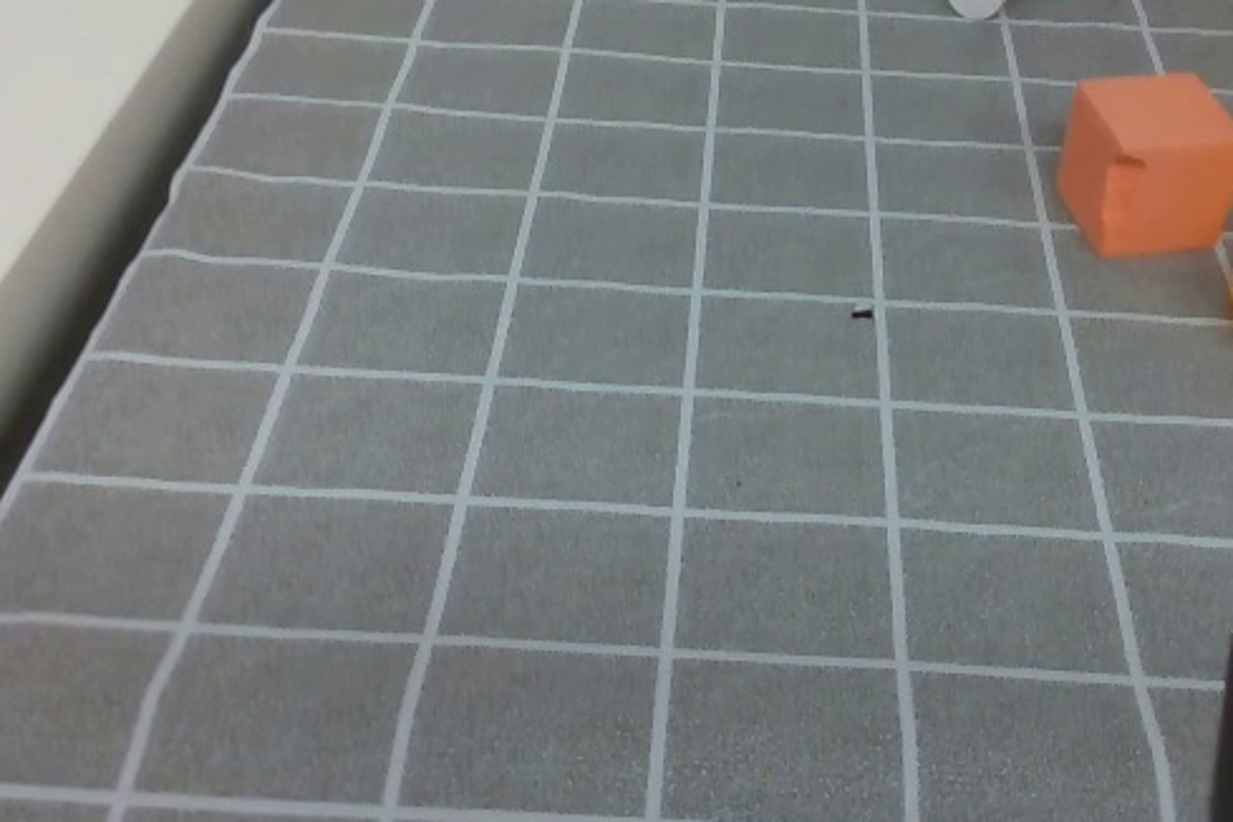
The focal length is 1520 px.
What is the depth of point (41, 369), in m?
0.429
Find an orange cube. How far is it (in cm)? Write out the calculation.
Pixel: (1153, 152)
Endpoints: (1147, 76), (1157, 249)
Span in the image = sqrt((1157 - 1147)**2 + (249 - 76)**2) = 173 px
Actual span ~ 5.4 cm
Depth = focal length * actual span / span in the image = 1520 * 5.4 / 173 = 47.4 cm
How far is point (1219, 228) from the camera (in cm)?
46.7
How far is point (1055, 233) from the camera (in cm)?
47.6
